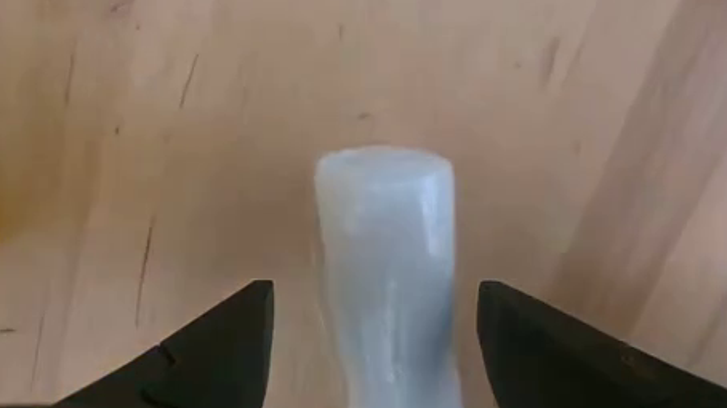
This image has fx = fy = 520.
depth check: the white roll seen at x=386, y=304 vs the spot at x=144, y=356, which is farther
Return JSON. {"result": "white roll seen at x=386, y=304"}
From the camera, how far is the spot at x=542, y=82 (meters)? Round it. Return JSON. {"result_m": 0.12}
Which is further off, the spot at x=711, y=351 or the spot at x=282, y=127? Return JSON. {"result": "spot at x=711, y=351"}
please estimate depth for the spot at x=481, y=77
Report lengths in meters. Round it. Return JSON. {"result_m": 0.11}
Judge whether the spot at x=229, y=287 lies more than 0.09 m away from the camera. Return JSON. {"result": true}
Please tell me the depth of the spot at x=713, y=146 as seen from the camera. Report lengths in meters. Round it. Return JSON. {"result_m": 0.13}
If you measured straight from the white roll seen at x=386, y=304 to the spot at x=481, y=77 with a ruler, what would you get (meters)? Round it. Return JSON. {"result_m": 0.05}
